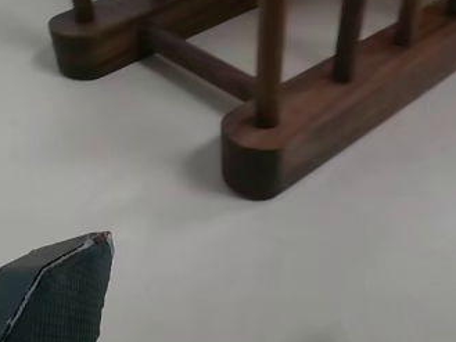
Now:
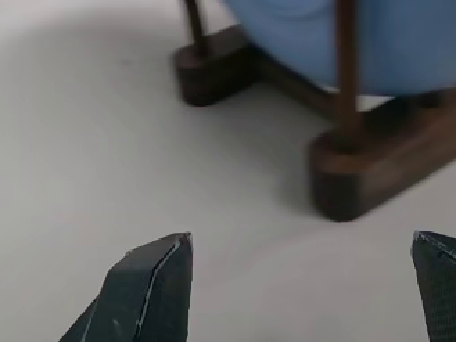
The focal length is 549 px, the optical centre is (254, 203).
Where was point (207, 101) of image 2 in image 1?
[92, 75]
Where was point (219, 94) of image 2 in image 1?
[106, 67]
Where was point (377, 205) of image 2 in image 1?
[293, 183]
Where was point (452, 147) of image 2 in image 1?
[363, 122]
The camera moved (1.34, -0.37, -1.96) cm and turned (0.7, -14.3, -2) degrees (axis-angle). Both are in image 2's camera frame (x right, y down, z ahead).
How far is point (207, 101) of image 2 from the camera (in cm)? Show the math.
In image 1: (92, 75)
Lens distortion: small
Corrected for the turn = (92, 75) rotated by (-0.7, 14.3, 2) degrees = (238, 84)
Shift in x = 238 - 207 = 31 px
Pixels from centre = 238 - 254 = -16 px
Depth = (focal length * move right - pixels from centre * move ahead) / shift = (549 * 1.34 - (-16) * (-1.96)) / 31 = (735.66 - 31.36) / 31 = 704.3 / 31 = 22.7 cm
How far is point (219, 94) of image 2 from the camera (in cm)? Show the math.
In image 1: (106, 67)
Lens distortion: small
Corrected for the turn = (106, 67) rotated by (-0.7, 14.3, 2) degrees = (251, 76)
Shift in x = 251 - 219 = 32 px
Pixels from centre = 251 - 254 = -3 px
Depth = (focal length * move right - pixels from centre * move ahead) / shift = (549 * 1.34 - (-3) * (-1.96)) / 32 = (735.66 - 5.88) / 32 = 729.78 / 32 = 22.8 cm
